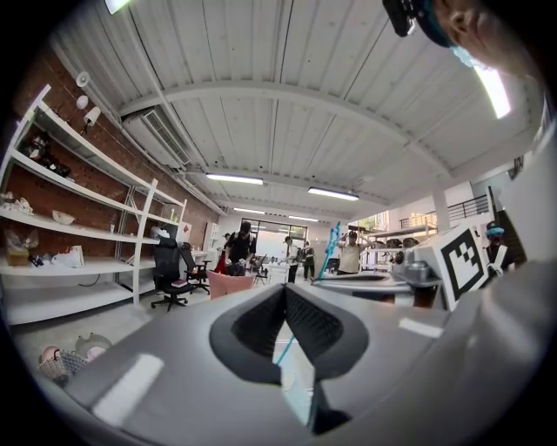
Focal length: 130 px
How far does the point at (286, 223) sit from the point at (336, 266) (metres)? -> around 2.50 m
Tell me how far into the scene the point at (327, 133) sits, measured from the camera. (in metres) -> around 1.61 m
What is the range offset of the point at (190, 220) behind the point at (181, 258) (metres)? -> around 1.23 m
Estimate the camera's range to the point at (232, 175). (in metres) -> around 2.44 m
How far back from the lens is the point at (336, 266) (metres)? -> around 3.09 m
